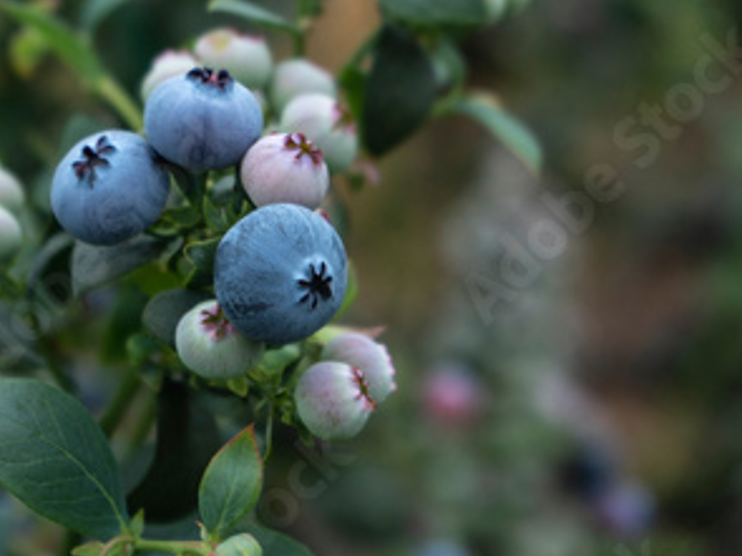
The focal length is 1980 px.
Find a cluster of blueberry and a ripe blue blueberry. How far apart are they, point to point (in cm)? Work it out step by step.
Cluster of blueberry: at (267, 237), depth ≈ 22.0 cm
Ripe blue blueberry: at (280, 272), depth ≈ 21.9 cm
Gap across the image ≈ 0.4 cm
Depth gap = 22.0 - 21.9 = 0.1 cm
Total distance = √(gap across the image² + depth gap²) = √(0.4² + 0.1²) = 0.4 cm
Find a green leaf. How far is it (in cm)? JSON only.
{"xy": [41, 451], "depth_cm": 23.0}
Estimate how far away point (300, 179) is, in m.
0.227
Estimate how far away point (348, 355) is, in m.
0.236
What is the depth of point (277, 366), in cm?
23.9
